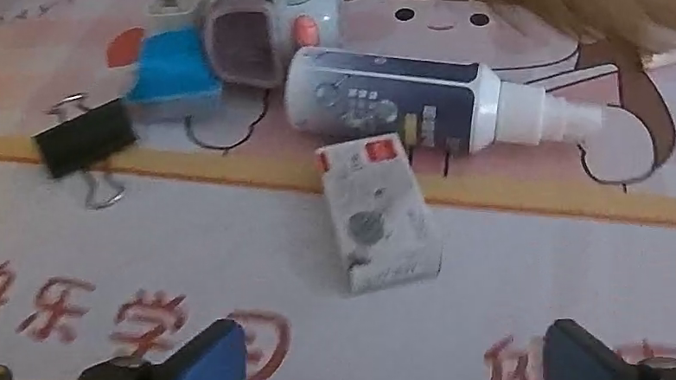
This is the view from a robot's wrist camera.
If the black binder clip at pixel (86, 139) were pulled directly toward the white spray bottle at pixel (406, 96), would it move to the left or right in the image?
a. left b. right
b.
Which is safer from a crop that removes the top part of the photo, the white spray bottle at pixel (406, 96) or the white plug at pixel (173, 1)?
a. the white plug b. the white spray bottle
b.
Were the black binder clip at pixel (86, 139) swapped with the white spray bottle at pixel (406, 96), would the black binder clip at pixel (86, 139) move toward the left side of the frame?
a. yes b. no
b.
